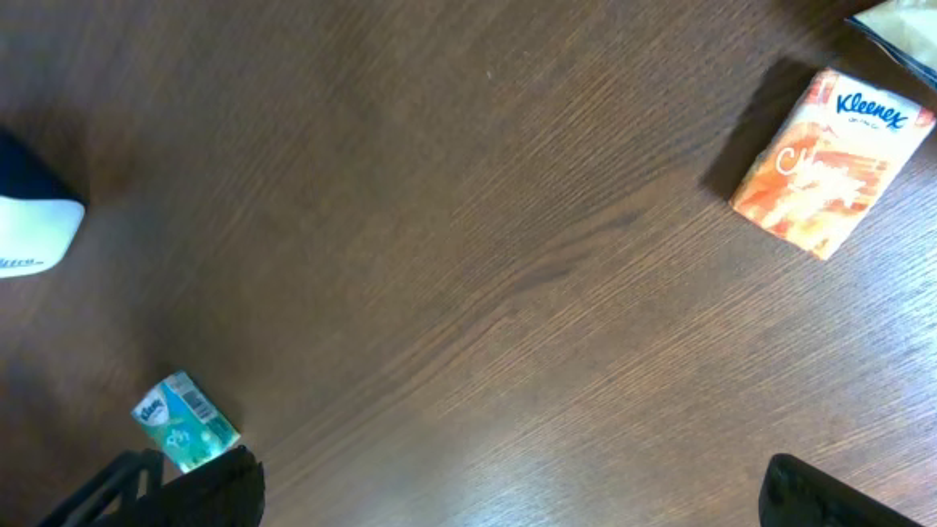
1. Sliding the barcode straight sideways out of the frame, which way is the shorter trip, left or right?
Left.
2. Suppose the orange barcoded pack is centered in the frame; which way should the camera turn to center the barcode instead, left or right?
Left.
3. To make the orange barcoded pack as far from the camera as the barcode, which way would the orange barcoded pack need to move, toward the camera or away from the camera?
Away from the camera.
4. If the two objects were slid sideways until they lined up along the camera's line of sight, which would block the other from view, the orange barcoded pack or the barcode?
The orange barcoded pack.
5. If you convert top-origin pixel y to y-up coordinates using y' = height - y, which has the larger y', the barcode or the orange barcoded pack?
The orange barcoded pack.
